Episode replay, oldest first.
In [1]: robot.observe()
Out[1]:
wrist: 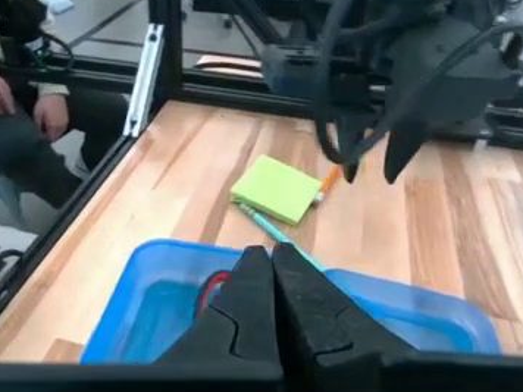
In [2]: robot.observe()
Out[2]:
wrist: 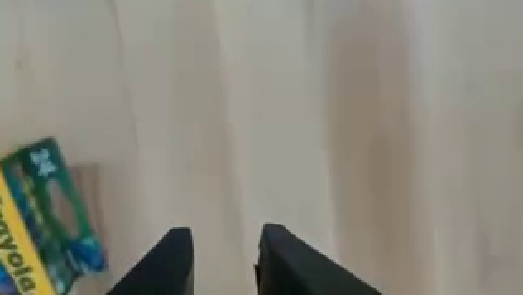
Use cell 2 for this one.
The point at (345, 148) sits 257 mm from the camera.
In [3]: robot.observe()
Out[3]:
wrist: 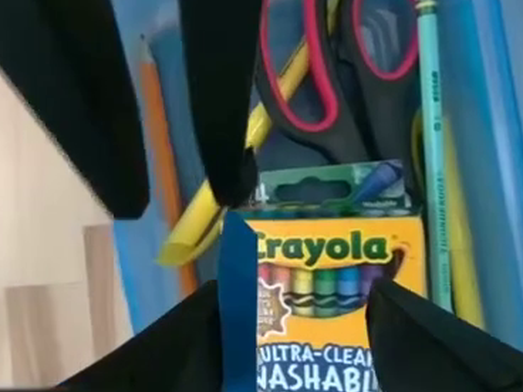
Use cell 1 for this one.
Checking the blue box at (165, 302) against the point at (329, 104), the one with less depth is the point at (329, 104).
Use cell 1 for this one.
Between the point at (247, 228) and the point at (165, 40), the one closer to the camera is the point at (247, 228).
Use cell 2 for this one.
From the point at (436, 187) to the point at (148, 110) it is 138 mm.
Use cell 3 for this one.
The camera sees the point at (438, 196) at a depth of 176 mm.
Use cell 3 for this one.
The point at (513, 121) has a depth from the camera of 160 mm.
